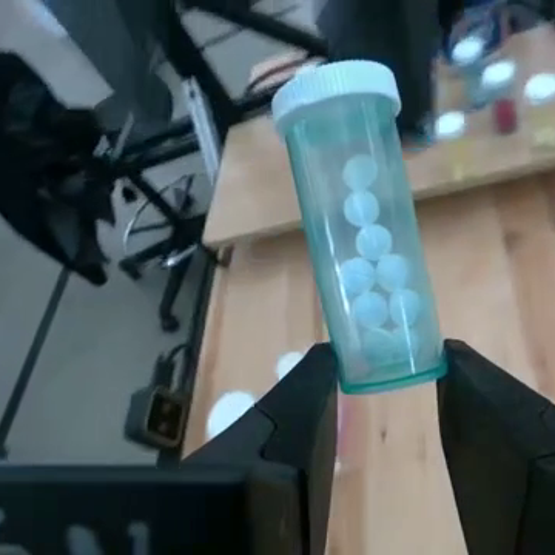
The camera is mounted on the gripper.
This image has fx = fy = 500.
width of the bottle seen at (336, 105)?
It's about 2.2 cm across.
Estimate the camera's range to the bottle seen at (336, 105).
It's roughly 9.6 cm from the lens.
